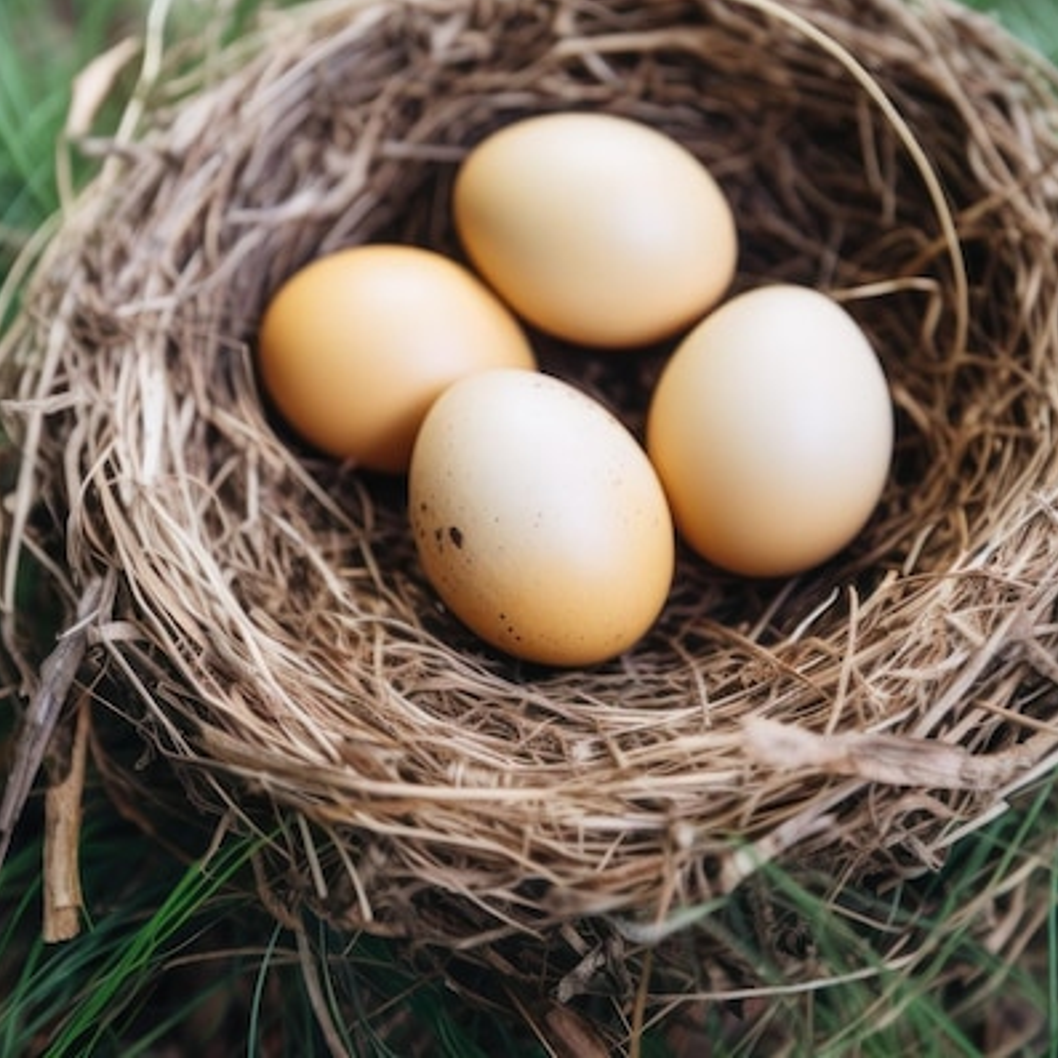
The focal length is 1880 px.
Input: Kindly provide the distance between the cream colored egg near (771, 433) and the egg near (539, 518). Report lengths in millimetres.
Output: Roughly 46 mm in a straight line.
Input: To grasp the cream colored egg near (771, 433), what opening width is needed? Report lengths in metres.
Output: Best guess: 0.045 m.
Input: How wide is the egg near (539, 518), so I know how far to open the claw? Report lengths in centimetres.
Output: Probably around 4.4 cm.
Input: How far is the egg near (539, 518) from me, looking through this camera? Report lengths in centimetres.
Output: About 32.8 cm.
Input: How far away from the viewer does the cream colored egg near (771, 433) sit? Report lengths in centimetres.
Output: Its depth is about 33.9 cm.
